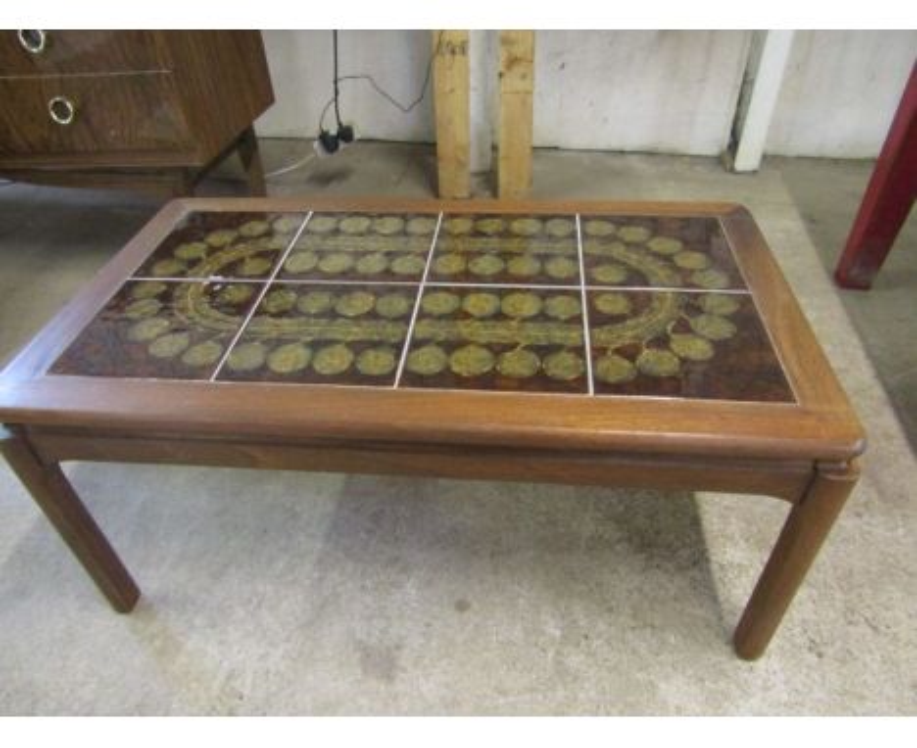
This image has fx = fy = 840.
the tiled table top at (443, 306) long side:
900 mm
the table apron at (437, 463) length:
928 mm
